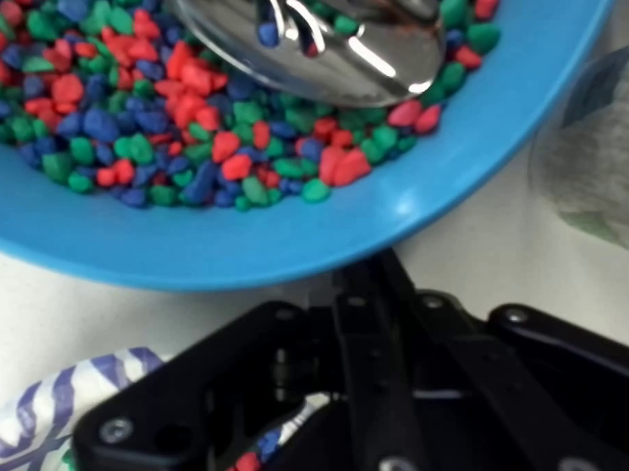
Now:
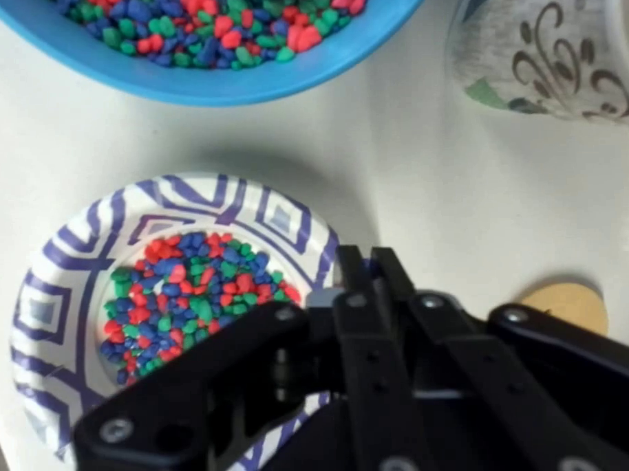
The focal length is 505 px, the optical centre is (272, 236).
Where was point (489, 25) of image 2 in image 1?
[617, 145]
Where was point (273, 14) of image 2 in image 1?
[300, 128]
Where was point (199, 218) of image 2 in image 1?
hidden
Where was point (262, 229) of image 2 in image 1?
hidden
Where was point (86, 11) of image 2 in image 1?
[20, 128]
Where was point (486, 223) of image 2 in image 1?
hidden
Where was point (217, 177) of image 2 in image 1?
hidden
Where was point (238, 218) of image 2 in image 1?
hidden
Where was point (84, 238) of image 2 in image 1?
[13, 441]
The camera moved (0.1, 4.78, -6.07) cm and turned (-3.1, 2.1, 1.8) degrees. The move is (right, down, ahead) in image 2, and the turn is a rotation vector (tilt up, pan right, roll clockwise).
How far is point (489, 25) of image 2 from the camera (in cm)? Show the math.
Same point in image 1: (617, 145)
Lens distortion: small
With the camera's turn undone = (617, 145) rotated by (3.1, -2.1, -1.8) degrees = (591, 109)
Shift in x = 591 - 489 = 102 px
Pixels from centre = 591 - 272 = 319 px
Depth = (focal length · move right - pixels from centre · move ahead) / shift = (505 · 0.1 - 319 · (-6.07)) / 102 = (50.5 - (-1936.33)) / 102 = 1986.83 / 102 = 19.5 cm
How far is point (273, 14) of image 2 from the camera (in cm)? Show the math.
Same point in image 1: (300, 128)
Lens distortion: small
With the camera's turn undone = (300, 128) rotated by (3.1, -2.1, -1.8) degrees = (278, 99)
Shift in y = 99 - 14 = 85 px
Pixels from centre = 99 - 236 = -137 px
Depth = (focal length · move down - pixels from centre · move ahead) / shift = (505 · 4.78 - (-137) · (-6.07)) / 85 = (2413.9 - 831.59) / 85 = 1582.31 / 85 = 18.6 cm
